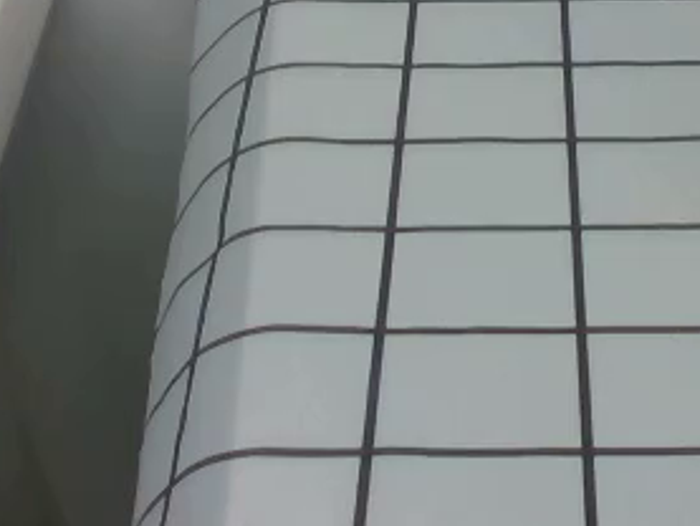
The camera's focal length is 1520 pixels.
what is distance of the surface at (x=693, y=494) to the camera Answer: Roughly 12.9 in.
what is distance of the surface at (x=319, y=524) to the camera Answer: Roughly 13.1 in.
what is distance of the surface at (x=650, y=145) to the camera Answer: Roughly 16.8 in.
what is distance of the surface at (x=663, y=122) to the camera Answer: Roughly 17.2 in.
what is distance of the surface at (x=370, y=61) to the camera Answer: Roughly 18.7 in.
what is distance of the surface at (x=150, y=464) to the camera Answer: Roughly 14.8 in.
